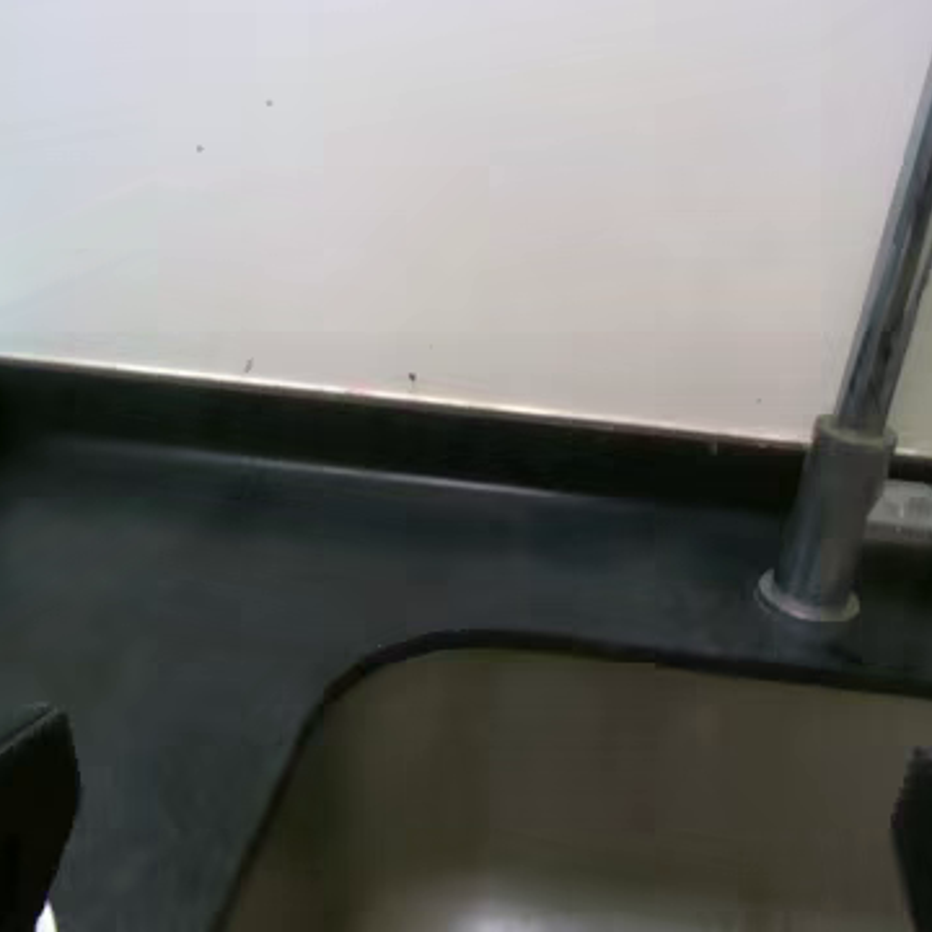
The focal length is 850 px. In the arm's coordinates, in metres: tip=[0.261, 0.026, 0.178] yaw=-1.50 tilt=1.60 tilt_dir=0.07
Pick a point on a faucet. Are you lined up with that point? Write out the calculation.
Faucet: at (899, 309)
Spot straight below the gripper: below the image
Offset right in the image ≈ 0.176 m
Offset up in the image ≈ 0.293 m
Image right, in the arm's axes = (cos(yaw), sin(yaw)) = (cos(-1.50), sin(-1.50)) = (0.071, -0.997)
Image up, in the arm's axes = (-sin(yaw), cos(yaw)) = (0.997, 0.071)
Move = offset right * image right + offset up * image up = 0.176 * (0.071, -0.997) + 0.293 * (0.997, 0.071) = (0.305, -0.155) m
Goal = tip + move = (0.261, 0.026) + (0.305, -0.155) = (0.566, -0.129) m
Length of the move = sqrt(0.305^2 + (-0.155)^2) = 0.342 m
Lined up (within 0.02 m)? 0.342 >= 0.02, so no
